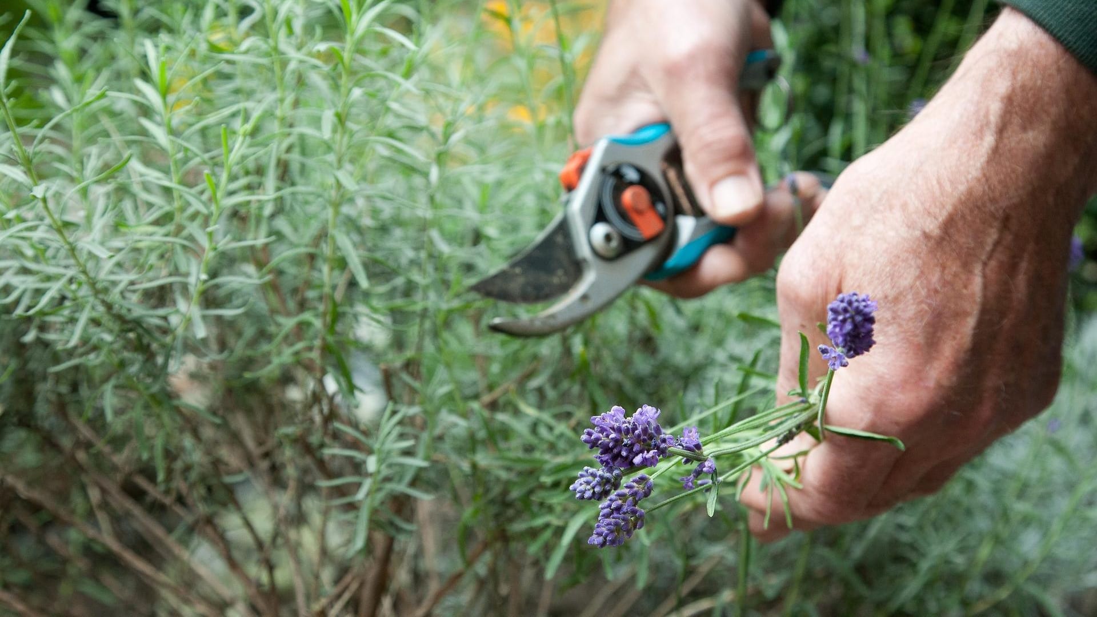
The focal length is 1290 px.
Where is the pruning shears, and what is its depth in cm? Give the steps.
Pixel: (615, 225)
Opposite edges: (498, 330), (779, 65)
Apparent size = sqrt((779 - 498)**2 + (330 - 65)**2) = 386 px
True size ~ 19.0 cm
Depth = focal length * true size / apparent size = 1290 * 19.0 / 386 = 63.5 cm
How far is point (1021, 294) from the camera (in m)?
0.541
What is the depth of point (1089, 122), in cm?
53.9
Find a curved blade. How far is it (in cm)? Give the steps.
Pixel: (536, 269)
Opposite edges: (488, 297), (574, 247)
Apparent size = sqrt((574 - 488)**2 + (297 - 247)**2) = 99 px
True size ~ 4.8 cm
Depth = focal length * true size / apparent size = 1290 * 4.8 / 99 = 62.5 cm
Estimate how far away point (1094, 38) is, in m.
0.522
